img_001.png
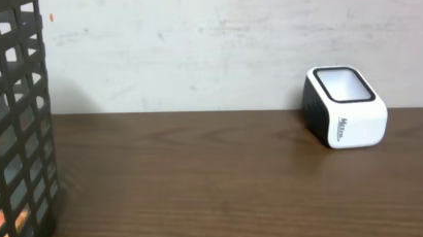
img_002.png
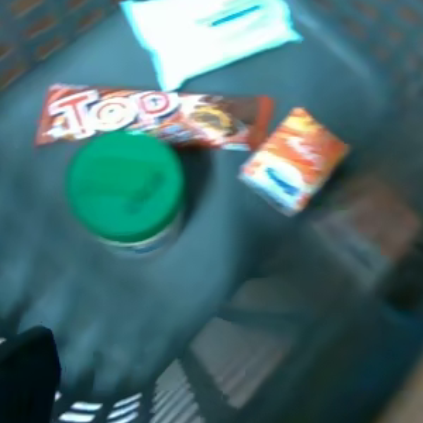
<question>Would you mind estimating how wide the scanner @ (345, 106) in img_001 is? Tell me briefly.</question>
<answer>The scanner @ (345, 106) in img_001: about 12.1 cm.</answer>
